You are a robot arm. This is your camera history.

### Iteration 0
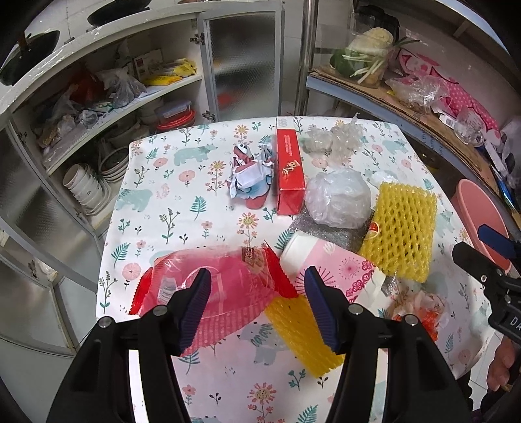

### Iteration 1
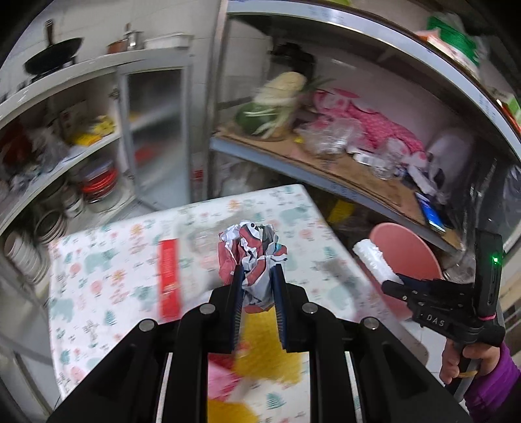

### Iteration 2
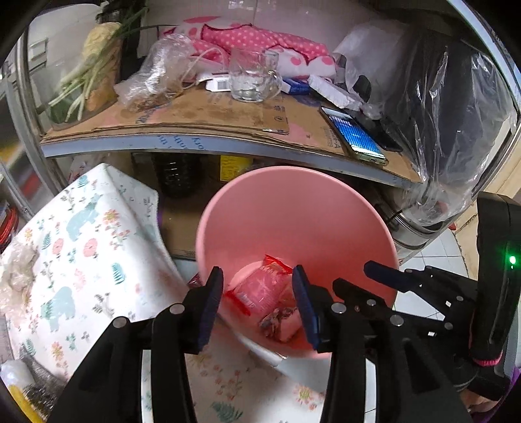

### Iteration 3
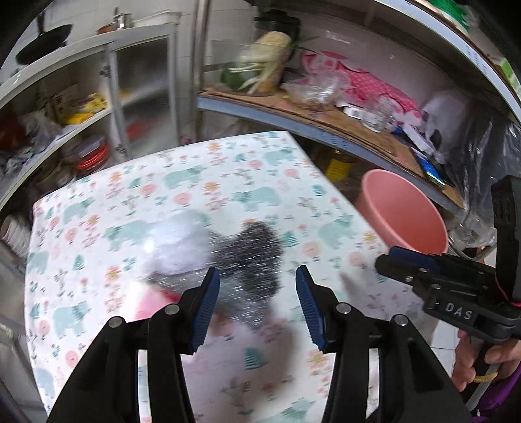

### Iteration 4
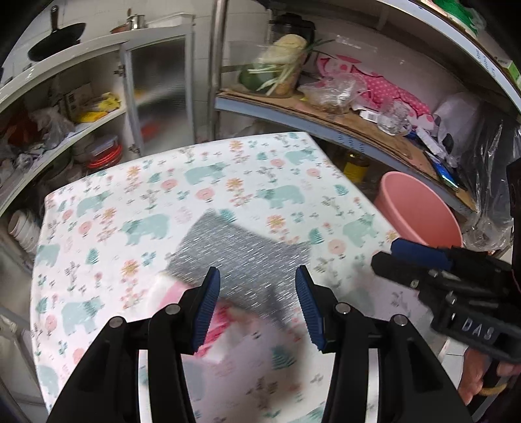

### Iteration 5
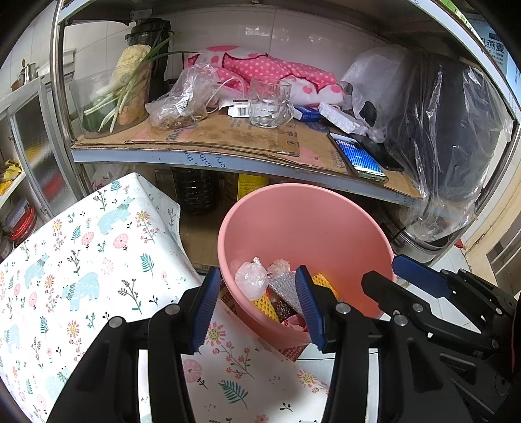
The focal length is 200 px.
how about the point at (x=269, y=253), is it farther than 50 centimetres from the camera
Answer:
No
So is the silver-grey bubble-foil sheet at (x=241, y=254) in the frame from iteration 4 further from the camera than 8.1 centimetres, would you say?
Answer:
Yes
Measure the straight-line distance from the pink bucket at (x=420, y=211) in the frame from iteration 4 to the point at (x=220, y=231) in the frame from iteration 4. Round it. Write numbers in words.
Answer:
Forty-five centimetres
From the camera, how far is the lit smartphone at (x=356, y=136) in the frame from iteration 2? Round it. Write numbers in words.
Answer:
Twenty-eight centimetres
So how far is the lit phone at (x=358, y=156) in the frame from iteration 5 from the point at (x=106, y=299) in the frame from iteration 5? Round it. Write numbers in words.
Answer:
Forty-four centimetres
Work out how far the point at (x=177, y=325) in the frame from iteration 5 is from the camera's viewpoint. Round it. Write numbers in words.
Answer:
Seven centimetres
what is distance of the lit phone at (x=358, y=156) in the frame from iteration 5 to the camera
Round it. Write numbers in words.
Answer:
Thirty-three centimetres
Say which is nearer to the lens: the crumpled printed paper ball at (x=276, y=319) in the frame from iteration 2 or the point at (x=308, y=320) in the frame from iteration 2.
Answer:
The point at (x=308, y=320) in the frame from iteration 2
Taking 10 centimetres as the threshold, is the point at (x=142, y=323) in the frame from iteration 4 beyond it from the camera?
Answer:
No
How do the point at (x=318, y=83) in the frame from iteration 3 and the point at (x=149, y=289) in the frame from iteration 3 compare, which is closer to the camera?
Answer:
The point at (x=149, y=289) in the frame from iteration 3
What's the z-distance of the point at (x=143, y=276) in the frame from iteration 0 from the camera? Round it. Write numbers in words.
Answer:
Fifteen centimetres
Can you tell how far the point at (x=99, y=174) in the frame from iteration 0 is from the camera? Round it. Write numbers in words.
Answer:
Seventy-six centimetres
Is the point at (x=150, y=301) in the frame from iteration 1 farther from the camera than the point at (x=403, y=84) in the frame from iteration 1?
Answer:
No
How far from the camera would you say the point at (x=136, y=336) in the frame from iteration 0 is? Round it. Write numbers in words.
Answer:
Six centimetres
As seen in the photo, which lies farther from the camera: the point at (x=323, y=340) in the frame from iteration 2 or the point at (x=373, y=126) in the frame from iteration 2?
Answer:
The point at (x=373, y=126) in the frame from iteration 2
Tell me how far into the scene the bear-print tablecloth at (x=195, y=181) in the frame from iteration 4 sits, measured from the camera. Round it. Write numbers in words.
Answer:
Twenty-seven centimetres
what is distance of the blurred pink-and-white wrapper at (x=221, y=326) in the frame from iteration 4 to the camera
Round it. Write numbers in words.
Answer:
Thirteen centimetres
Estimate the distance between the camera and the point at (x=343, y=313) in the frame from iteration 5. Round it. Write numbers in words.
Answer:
Seven centimetres
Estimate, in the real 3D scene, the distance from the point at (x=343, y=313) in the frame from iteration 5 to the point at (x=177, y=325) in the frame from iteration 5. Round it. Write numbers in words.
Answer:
Seven centimetres
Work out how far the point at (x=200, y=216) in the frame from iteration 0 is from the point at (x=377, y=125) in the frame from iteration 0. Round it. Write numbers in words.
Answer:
Thirty-seven centimetres
